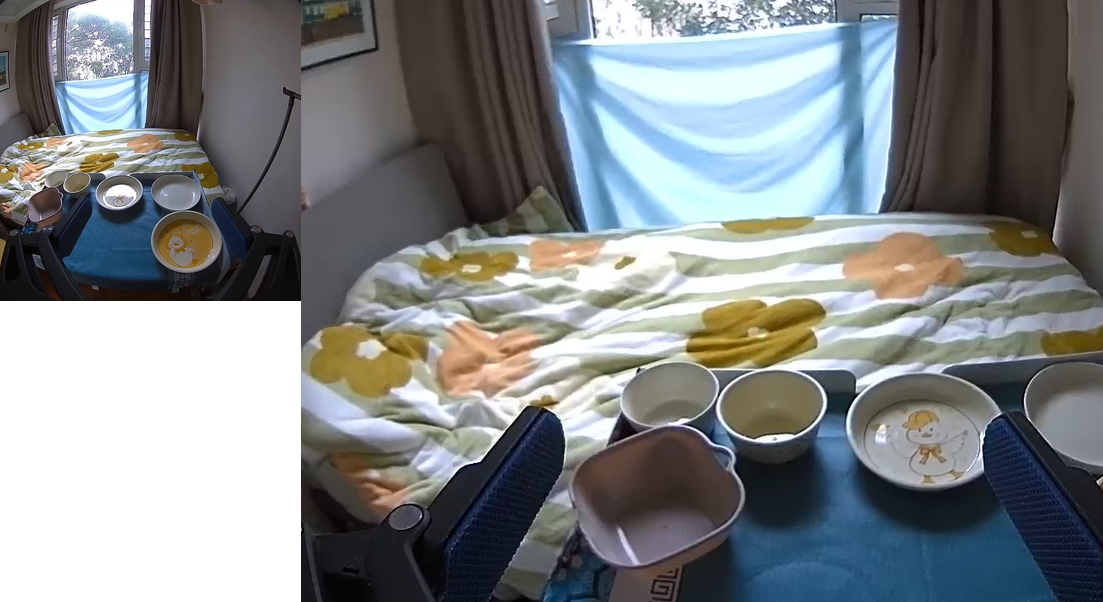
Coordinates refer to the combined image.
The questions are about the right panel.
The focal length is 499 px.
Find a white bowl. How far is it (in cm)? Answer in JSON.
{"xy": [670, 399], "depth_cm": 57.1}
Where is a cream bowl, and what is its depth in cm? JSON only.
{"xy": [771, 415], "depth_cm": 54.4}
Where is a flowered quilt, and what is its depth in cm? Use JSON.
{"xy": [712, 293], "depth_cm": 116.8}
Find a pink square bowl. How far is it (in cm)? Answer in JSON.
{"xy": [653, 508], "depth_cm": 45.1}
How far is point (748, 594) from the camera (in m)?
0.365
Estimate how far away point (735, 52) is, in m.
1.500
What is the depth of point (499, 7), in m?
1.263
